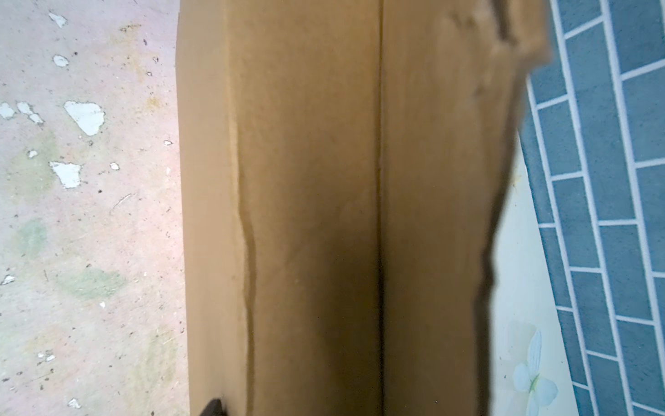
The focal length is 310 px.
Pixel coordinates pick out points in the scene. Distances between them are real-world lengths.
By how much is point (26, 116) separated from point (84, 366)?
142mm

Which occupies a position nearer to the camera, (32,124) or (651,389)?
(32,124)

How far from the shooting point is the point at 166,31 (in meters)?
0.214

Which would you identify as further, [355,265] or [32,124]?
[32,124]

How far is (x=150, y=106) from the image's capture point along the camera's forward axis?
20.3 centimetres

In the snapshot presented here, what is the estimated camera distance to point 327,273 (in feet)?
0.214

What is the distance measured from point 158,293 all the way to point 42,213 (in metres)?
0.079

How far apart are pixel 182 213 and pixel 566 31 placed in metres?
0.469

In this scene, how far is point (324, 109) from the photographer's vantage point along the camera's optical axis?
65 mm

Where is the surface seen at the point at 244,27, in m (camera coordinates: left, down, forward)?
(0.017, -0.031, 0.059)

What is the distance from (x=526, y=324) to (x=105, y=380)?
47.0 cm

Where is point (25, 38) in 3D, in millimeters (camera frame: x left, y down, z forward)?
(178, -92, 171)

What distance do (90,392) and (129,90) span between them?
18.1 centimetres

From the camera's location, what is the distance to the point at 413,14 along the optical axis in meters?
0.063

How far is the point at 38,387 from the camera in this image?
0.153 m

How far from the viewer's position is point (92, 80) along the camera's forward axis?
0.186 m

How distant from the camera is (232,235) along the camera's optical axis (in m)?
0.061

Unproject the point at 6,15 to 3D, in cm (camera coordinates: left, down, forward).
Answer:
(18.5, -10.2, 16.7)

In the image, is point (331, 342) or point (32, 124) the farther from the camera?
point (32, 124)

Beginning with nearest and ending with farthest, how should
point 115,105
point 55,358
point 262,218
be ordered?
1. point 262,218
2. point 55,358
3. point 115,105

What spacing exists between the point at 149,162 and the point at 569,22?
1.560 ft

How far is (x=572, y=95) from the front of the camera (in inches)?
16.54

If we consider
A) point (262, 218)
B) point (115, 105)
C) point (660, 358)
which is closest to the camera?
point (262, 218)
